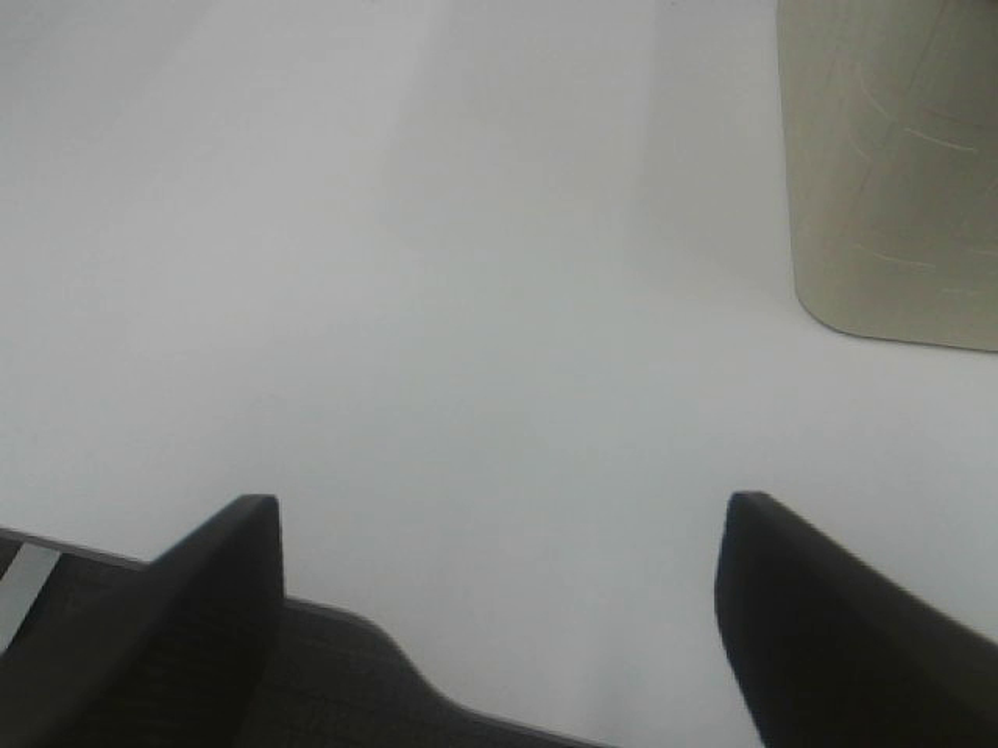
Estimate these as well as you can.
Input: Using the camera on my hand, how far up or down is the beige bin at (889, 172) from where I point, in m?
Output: 0.024 metres up
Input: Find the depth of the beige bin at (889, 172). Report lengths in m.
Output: 0.325 metres
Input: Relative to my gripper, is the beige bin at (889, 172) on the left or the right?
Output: right
